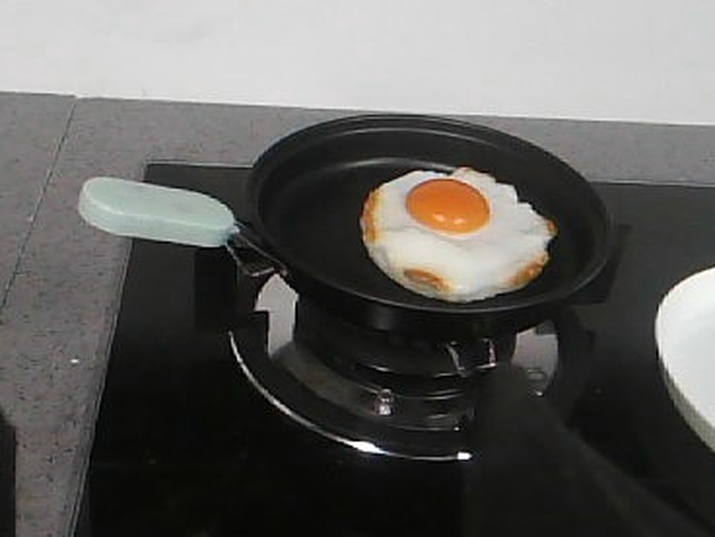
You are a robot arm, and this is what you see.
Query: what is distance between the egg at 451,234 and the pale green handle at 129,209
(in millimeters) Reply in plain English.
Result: Straight-line distance, the egg at 451,234 to the pale green handle at 129,209: 156 mm.
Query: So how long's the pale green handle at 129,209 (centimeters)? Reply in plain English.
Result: The true length of the pale green handle at 129,209, not its pixel size, is 6.3 cm.
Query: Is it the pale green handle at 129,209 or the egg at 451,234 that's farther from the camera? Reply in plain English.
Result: From the camera's viewpoint, the farther of the pale green handle at 129,209 and the egg at 451,234 is the egg.
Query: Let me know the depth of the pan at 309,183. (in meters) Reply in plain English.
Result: The pan at 309,183 lies at roughly 0.481 m from the camera.
